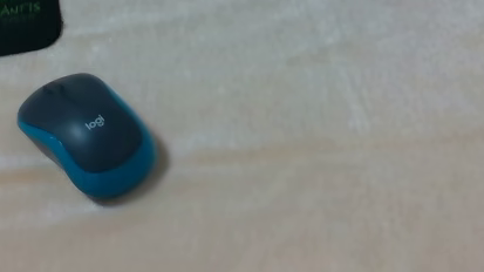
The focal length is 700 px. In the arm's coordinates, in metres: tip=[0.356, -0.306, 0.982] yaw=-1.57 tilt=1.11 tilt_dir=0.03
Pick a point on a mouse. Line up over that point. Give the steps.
Mouse: pixel (75, 117)
Going straight down, the gripper lands: below the picture
Gap right in the picture: about -0.081 m
Gap up in the picture: about 0.185 m
Picture right, in the arm's axes = (cos(yaw), sin(yaw)) = (cos(-1.57), sin(-1.57)) = (0.001, -1.000)
Picture up, in the arm's axes = (-sin(yaw), cos(yaw)) = (1.000, 0.001)
Move = gap right * picture right + gap up * picture up = -0.081 * (0.001, -1.000) + 0.185 * (1.000, 0.001) = (0.185, 0.081) m
Goal = tip + move = (0.356, -0.306) + (0.185, 0.081) = (0.541, -0.225) m
Distance to move = sqrt(0.185^2 + 0.081^2) = 0.202 m
Lined up before the move (within 0.02 m)? 0.202 >= 0.02, so no
